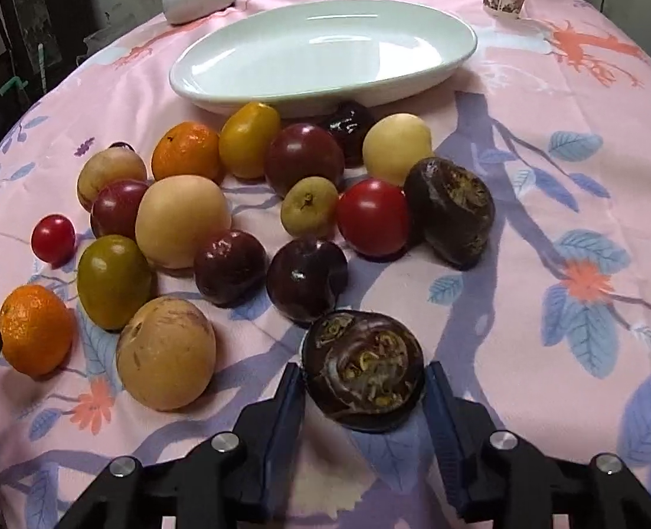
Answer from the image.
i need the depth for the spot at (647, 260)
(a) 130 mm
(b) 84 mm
(a)
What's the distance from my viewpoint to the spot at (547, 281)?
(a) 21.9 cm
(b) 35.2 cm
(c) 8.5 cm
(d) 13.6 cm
(d)
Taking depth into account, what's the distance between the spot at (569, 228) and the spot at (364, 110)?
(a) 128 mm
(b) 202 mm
(a)
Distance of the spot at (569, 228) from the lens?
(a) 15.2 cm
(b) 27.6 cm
(a)
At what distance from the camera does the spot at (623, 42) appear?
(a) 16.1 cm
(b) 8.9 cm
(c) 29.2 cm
(c)
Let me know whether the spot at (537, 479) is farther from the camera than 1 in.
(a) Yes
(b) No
(a)
